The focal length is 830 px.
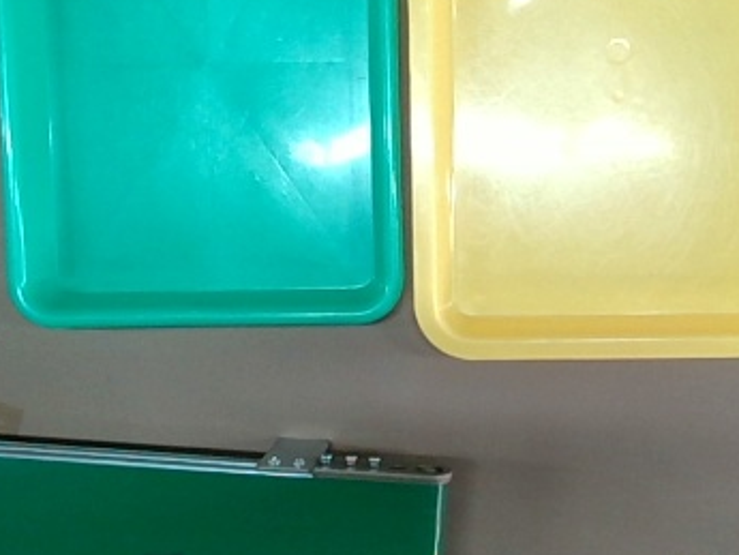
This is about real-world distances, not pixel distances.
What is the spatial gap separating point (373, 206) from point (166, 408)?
0.20m

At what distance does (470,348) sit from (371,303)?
0.227 feet

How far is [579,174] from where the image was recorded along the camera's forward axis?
20.79 inches

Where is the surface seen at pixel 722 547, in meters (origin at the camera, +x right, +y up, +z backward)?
(0.240, -0.184, -0.534)

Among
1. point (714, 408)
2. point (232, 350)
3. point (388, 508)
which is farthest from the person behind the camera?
point (232, 350)

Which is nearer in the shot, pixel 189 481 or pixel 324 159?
pixel 189 481

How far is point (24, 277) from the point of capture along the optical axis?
22.40 inches

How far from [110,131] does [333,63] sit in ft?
0.51

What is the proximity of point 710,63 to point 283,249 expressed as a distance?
0.997ft

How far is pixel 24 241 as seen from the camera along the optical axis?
1.866 feet

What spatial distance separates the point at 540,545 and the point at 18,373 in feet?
1.22

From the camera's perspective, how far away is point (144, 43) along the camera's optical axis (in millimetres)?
566

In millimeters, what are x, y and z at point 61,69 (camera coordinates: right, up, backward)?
(-199, 136, -576)

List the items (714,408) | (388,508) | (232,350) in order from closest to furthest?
1. (388,508)
2. (714,408)
3. (232,350)

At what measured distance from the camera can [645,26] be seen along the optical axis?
515mm

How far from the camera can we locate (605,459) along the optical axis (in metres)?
0.54

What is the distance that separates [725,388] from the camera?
0.53 meters

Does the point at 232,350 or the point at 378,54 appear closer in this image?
the point at 378,54

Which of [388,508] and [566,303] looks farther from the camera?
[566,303]

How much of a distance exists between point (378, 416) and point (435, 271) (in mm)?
111

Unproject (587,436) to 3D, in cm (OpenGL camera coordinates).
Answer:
(14.7, -10.7, -54.2)

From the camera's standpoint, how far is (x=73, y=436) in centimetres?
59.5

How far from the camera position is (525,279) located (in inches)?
21.21
